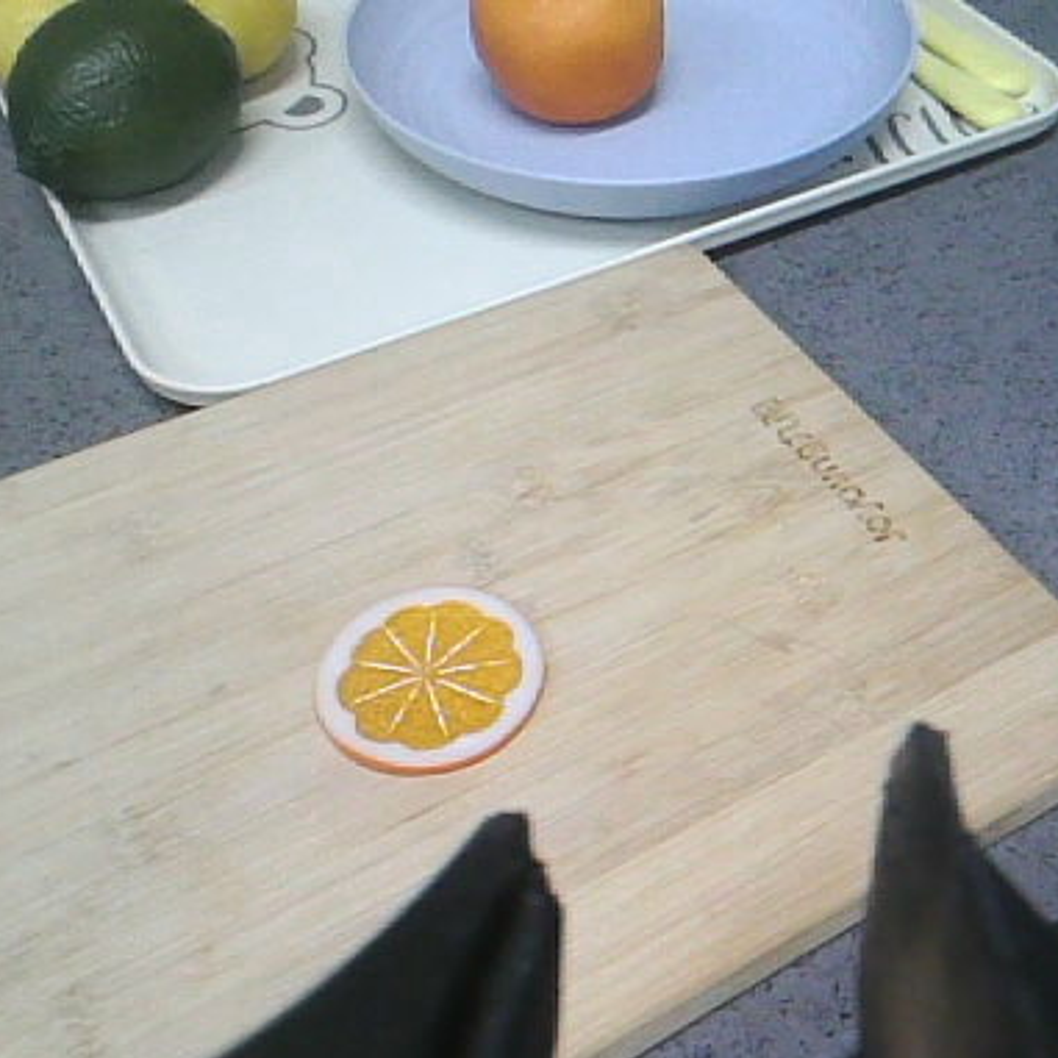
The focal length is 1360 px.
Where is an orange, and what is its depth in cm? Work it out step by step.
Pixel: (576, 62)
Endpoints: (484, 62), (659, 62)
Span in the image = 659 - 484 = 175 px
Actual span ≈ 6.6 cm
Distance = focal length * actual span / span in the image = 1360 * 6.6 / 175 = 51.3 cm
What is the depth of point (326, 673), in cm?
34.9
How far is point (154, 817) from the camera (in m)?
0.324
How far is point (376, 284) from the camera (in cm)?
47.9
